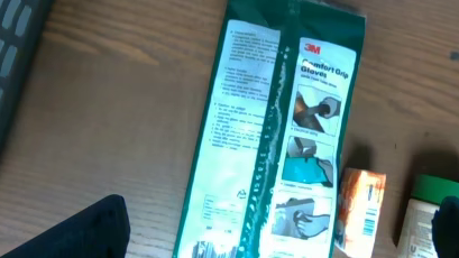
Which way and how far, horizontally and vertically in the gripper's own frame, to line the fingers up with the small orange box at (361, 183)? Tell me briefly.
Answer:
Move 0.074m to the right and 0.145m down.
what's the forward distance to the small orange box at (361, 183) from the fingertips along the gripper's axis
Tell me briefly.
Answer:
It's 0.182m.
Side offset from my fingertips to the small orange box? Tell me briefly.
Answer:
0.074m to the right, more or less.
